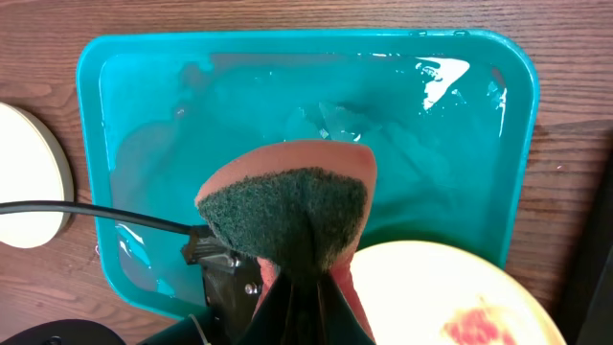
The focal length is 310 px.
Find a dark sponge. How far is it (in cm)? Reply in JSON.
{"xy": [283, 216], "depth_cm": 8.7}
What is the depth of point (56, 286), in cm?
43.6
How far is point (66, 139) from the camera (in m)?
0.36
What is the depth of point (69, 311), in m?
0.44
